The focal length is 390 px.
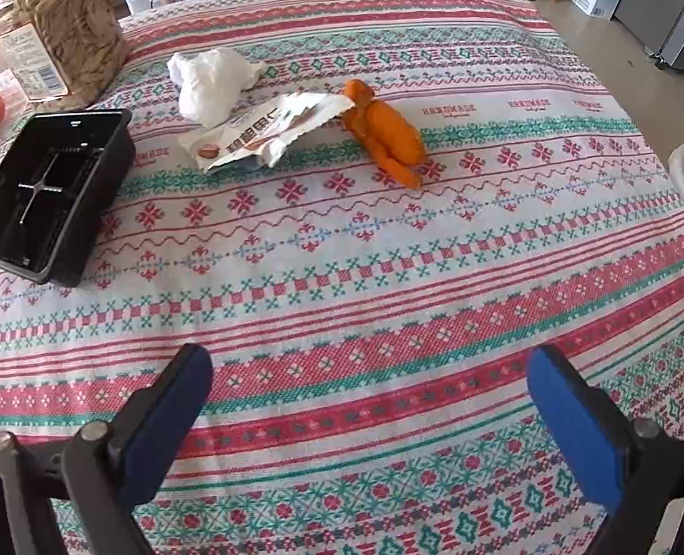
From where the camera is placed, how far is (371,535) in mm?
142

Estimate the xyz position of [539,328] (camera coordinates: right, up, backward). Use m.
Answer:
(0.102, -0.028, -0.180)

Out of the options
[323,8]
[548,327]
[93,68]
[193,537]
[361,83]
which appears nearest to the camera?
[193,537]

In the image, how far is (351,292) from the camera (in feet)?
0.626

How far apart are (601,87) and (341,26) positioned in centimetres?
25.8

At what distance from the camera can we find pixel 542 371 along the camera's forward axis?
9.9cm

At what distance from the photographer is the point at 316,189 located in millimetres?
214

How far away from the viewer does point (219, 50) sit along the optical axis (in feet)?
0.768

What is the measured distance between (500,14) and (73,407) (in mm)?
481

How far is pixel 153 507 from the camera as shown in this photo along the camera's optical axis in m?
0.140

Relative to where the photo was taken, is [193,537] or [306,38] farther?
[306,38]

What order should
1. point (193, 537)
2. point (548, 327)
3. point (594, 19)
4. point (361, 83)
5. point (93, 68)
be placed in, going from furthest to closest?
point (594, 19), point (93, 68), point (361, 83), point (548, 327), point (193, 537)

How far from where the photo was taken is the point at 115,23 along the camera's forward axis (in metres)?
0.235

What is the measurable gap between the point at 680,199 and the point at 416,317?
26.2 cm

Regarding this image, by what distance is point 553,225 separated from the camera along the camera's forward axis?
0.206 m

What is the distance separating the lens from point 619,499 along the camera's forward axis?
0.172 ft

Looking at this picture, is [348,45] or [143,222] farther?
[348,45]

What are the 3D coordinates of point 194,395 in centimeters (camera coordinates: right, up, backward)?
(-4.3, -3.5, -10.2)

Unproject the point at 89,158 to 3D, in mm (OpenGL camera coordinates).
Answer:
(-180, 78, -219)

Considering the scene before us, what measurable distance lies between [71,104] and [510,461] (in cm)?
38.9

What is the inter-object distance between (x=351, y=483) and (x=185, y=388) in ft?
0.312

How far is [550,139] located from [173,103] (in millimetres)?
275

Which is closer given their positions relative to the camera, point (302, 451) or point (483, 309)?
point (302, 451)
